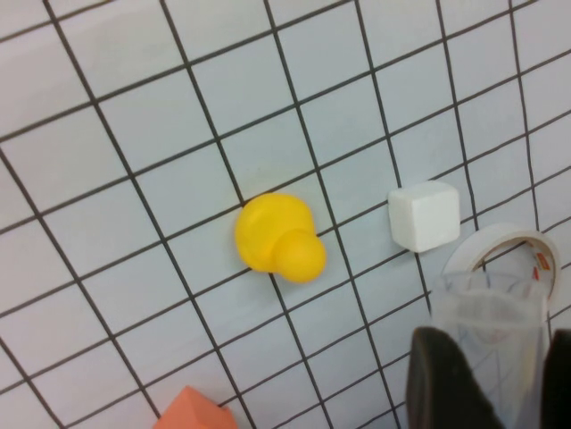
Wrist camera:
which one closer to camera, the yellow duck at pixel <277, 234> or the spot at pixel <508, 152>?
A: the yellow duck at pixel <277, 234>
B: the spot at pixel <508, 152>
A
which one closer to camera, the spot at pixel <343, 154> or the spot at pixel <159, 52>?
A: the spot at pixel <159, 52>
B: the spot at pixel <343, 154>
A
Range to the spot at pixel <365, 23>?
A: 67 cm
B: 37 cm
B
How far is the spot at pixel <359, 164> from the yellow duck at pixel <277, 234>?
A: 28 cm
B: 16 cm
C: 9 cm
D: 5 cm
C
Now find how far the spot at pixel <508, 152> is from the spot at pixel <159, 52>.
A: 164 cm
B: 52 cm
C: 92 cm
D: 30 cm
D
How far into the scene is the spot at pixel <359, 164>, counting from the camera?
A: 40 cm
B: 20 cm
A
